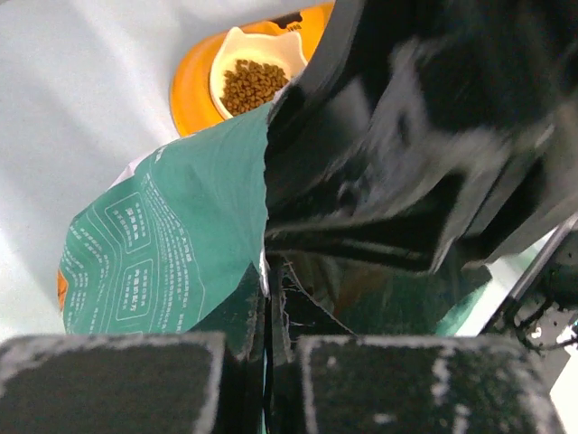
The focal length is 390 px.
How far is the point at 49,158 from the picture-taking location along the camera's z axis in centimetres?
42.4

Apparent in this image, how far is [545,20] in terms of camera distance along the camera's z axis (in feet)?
0.210

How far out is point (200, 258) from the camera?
0.175 m

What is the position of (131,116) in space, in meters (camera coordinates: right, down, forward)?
(-0.190, -0.121, 0.460)

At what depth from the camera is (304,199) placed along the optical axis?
122 millimetres

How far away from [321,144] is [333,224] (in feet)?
0.112

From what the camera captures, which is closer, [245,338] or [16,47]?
[245,338]

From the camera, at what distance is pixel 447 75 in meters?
0.063

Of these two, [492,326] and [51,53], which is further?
[492,326]

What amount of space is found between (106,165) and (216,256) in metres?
0.334

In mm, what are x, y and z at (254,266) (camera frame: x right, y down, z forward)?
(-12, 16, 128)

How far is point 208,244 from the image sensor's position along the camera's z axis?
173 mm

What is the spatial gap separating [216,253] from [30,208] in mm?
345

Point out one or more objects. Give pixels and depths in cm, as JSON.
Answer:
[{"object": "yellow feeder", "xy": [193, 86], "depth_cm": 45.5}]

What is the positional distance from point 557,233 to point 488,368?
26.90 inches

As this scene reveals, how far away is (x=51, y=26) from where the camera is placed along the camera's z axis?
457mm

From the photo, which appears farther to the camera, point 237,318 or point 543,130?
point 237,318

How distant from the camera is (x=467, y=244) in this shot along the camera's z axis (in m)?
0.126
